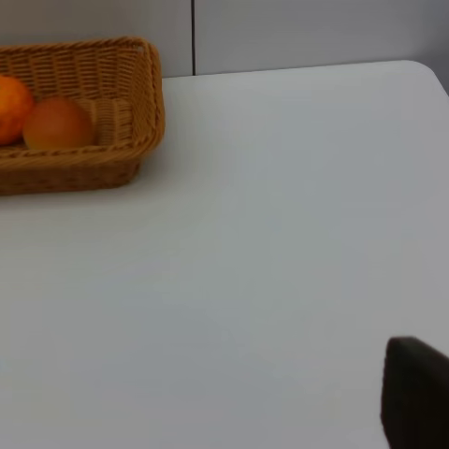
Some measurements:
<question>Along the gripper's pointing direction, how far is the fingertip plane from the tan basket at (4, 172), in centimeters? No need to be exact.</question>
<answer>39 cm</answer>
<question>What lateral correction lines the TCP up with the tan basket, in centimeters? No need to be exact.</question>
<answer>left: 14 cm</answer>
